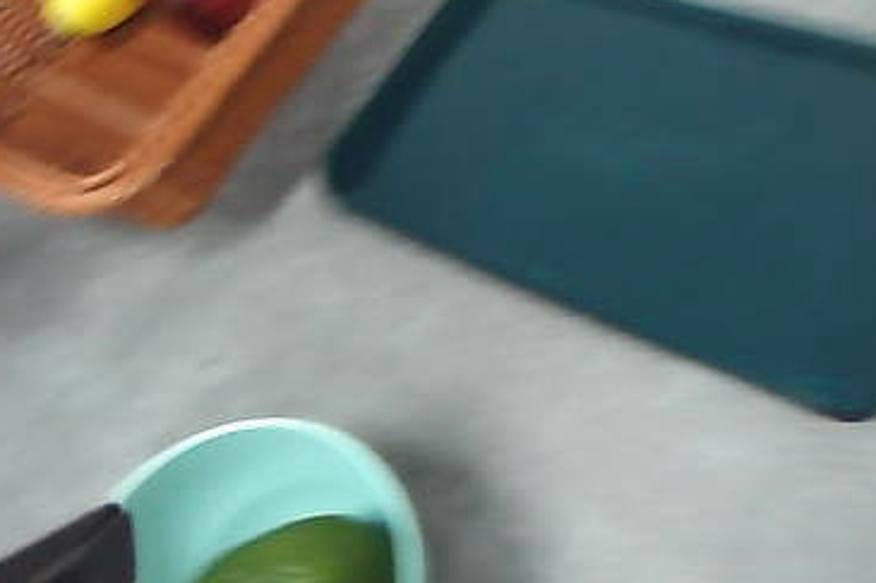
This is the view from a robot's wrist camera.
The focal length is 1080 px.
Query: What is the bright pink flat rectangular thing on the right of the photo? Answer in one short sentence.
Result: The flat rectangular thing on the right is dark teal, not bright pink, and looks like a tray or mat.
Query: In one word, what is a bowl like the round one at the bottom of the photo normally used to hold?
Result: Food
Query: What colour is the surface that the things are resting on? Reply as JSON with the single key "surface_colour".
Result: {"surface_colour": "grey"}
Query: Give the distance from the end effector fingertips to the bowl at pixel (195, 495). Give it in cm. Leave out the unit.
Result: 28.0
